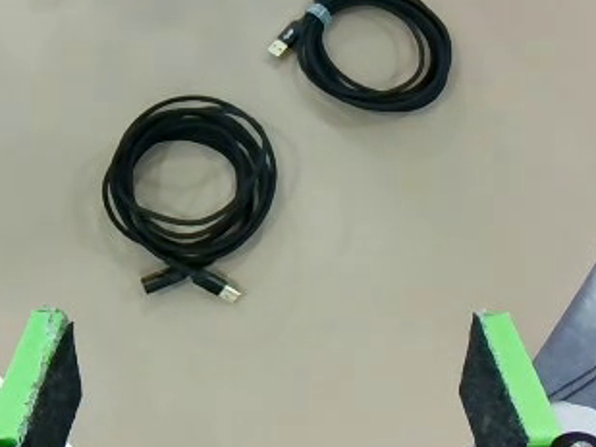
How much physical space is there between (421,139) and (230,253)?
174mm

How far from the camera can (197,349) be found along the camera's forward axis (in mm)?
497

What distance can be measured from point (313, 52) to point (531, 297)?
0.836 ft

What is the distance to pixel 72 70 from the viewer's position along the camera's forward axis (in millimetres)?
546

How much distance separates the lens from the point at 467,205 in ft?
1.734

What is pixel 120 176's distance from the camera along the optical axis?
0.498 metres

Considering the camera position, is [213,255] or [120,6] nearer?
[213,255]

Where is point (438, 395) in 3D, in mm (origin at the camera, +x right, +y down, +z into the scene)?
(103, 127, 494)

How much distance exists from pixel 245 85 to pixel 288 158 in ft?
0.231

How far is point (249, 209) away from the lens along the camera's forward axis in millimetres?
514

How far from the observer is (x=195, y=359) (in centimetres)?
49.5

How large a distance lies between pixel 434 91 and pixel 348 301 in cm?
17.3

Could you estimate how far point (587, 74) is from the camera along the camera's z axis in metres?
0.558

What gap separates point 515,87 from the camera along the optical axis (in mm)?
553

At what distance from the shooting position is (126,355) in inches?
19.45

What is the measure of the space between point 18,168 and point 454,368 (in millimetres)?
370

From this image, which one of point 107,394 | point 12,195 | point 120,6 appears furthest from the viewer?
point 120,6

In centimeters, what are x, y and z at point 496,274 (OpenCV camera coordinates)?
(15.1, 4.1, 51.6)

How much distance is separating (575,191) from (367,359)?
0.214m

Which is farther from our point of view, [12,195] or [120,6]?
[120,6]

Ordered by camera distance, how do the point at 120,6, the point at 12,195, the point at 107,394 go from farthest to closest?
1. the point at 120,6
2. the point at 12,195
3. the point at 107,394

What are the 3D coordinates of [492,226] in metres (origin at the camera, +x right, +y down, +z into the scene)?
(0.150, 0.004, 0.525)
